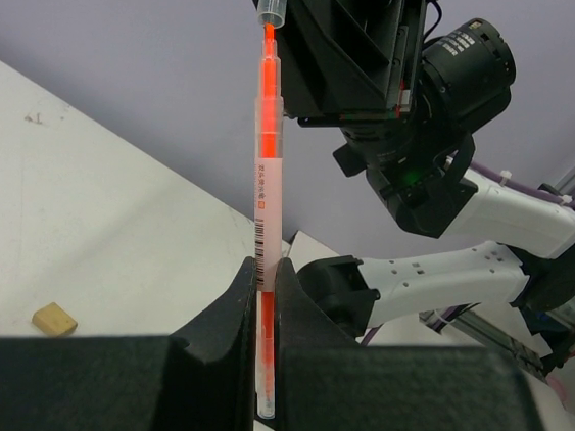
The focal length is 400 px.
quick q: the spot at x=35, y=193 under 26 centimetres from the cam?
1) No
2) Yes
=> 1)
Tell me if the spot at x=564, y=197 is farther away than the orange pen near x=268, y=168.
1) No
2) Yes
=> 2)
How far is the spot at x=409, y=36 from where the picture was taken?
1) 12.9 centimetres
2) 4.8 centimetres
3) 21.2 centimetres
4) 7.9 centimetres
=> 3)
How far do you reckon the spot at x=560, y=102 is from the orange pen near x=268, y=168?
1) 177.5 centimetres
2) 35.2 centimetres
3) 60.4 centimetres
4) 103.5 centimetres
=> 3)
